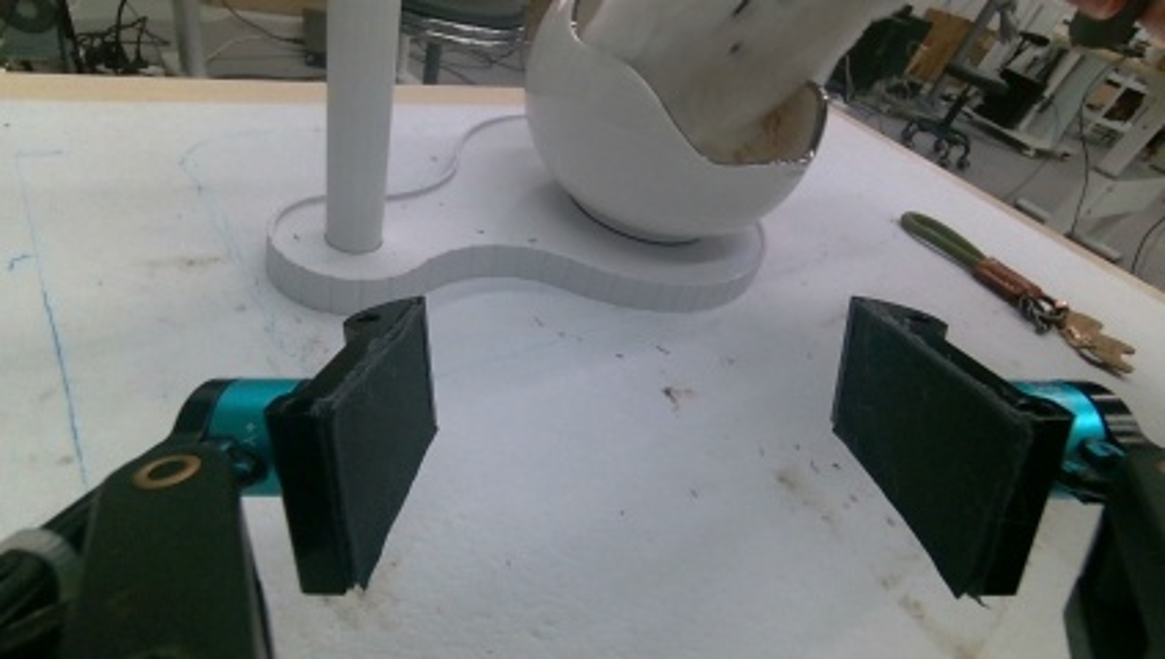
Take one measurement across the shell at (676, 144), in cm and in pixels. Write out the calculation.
Physical span: about 12.1 cm
Edges: (528, 92), (795, 186)
Span in pixels = sqrt((795 - 528)^2 + (186 - 92)^2) = 283 px
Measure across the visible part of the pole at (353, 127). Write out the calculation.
Physical span: about 2.0 cm
Edges: (329, 127), (392, 127)
Span in pixels = 392 - 329 = 63 px
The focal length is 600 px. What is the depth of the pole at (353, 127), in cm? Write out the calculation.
Depth = focal length * physical span / span in pixels = 600 * 2.0 / 63 = 19.0 cm
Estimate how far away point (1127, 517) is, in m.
0.062
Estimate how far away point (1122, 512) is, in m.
0.063
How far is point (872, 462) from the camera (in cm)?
9.8
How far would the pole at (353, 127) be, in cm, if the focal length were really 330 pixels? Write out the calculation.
Depth = focal length * physical span / span in pixels = 330 * 2.0 / 63 = 10.5 cm
